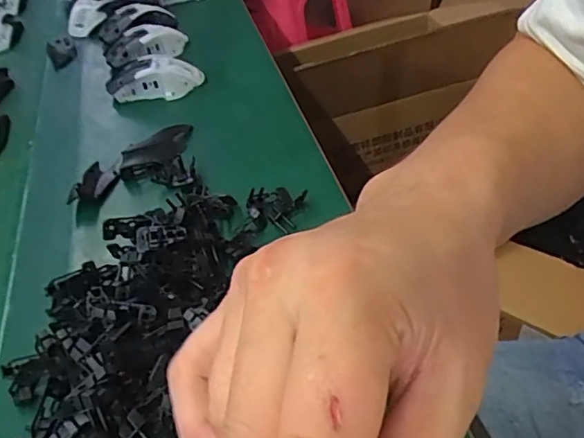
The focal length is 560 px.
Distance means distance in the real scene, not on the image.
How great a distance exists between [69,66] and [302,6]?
0.97 m

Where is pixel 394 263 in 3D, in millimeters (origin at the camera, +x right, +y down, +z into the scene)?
(30, 13, 162)

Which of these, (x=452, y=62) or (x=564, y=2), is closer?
(x=564, y=2)

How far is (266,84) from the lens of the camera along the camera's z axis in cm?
75.5

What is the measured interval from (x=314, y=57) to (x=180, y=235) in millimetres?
946

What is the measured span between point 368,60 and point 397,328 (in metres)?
0.88

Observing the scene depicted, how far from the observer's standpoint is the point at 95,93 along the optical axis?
0.68 m

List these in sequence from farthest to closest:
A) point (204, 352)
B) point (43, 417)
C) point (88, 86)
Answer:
point (88, 86) → point (43, 417) → point (204, 352)

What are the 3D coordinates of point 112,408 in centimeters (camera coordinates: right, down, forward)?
(-10.8, 11.5, 33.6)

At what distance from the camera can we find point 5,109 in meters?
0.68

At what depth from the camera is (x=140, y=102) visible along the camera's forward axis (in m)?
0.66

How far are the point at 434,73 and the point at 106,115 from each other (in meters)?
0.66

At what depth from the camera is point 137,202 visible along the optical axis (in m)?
0.53

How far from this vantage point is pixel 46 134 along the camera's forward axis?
62.9 centimetres

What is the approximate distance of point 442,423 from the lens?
0.544 feet

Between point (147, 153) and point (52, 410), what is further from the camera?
point (147, 153)

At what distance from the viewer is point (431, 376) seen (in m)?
0.17

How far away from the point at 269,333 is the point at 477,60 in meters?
1.03

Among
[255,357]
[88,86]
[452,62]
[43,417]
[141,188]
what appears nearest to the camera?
[255,357]

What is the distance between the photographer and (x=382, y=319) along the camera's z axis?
0.489ft

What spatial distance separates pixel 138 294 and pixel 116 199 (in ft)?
0.53

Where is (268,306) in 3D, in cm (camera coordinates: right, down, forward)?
(-0.7, 2.6, 16.6)
